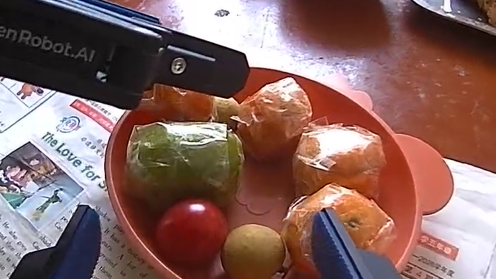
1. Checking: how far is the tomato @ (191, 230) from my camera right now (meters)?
It's roughly 0.161 m from the lens.
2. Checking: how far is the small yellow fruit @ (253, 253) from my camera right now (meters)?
It's roughly 0.159 m from the lens.
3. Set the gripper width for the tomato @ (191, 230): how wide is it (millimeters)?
Probably around 31 mm.
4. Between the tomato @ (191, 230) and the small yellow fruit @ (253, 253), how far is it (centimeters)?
Straight line: 2.7 cm.
